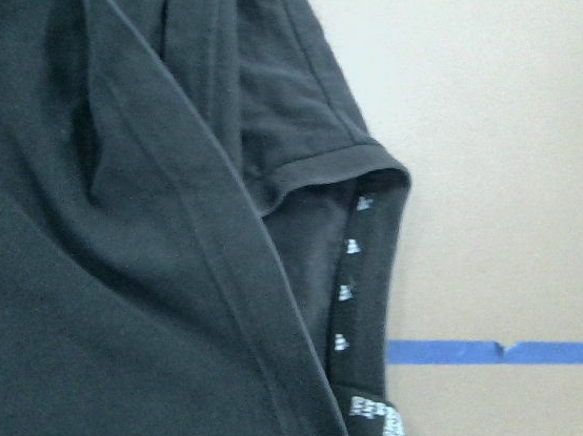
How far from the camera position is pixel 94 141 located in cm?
19.3

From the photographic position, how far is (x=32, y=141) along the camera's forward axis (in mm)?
187

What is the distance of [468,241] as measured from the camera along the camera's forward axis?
22.5 centimetres

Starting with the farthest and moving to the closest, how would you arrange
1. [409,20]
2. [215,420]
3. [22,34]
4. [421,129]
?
[409,20]
[421,129]
[22,34]
[215,420]

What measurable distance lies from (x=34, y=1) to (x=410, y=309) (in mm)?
203

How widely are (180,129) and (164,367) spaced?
0.09 meters

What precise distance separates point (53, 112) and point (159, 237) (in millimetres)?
67

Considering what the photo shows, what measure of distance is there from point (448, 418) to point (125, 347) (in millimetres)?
130

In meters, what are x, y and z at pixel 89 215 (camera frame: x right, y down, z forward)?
(-0.075, -0.001, 0.183)

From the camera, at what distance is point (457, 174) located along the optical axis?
0.770 ft

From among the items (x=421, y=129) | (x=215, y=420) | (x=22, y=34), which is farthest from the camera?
(x=421, y=129)

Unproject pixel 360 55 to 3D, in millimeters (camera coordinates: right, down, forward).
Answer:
(35, -82, 245)

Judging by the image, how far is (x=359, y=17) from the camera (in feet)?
0.83

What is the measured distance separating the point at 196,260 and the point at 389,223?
7.9cm

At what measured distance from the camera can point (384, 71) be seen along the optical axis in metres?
0.24

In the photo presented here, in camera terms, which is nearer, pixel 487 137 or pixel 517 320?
pixel 517 320

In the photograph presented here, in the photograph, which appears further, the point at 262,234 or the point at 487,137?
the point at 487,137

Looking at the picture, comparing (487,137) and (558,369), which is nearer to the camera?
(558,369)

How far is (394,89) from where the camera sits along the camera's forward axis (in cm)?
24.2

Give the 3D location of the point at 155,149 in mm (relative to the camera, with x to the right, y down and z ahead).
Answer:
(-52, -26, 188)

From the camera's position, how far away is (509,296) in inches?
8.71

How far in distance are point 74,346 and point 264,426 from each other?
0.238ft

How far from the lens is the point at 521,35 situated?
275 millimetres
